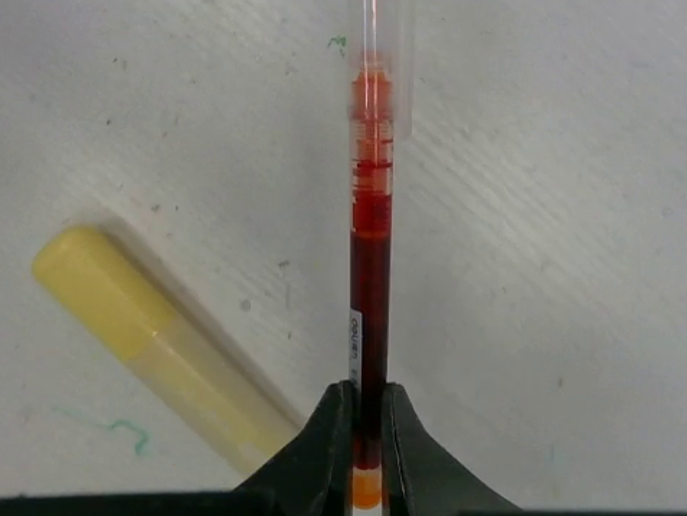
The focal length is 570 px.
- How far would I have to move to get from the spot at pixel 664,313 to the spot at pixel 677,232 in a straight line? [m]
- I get 0.027 metres.
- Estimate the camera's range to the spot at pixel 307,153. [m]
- It's about 0.180 metres away.
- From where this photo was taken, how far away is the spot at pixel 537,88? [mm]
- Estimated at 175 millimetres.
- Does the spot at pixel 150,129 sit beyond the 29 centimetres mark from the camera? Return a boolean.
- false
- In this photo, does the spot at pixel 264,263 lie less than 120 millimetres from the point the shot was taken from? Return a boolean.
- false
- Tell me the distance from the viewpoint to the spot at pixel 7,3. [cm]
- 17.6 centimetres or so.
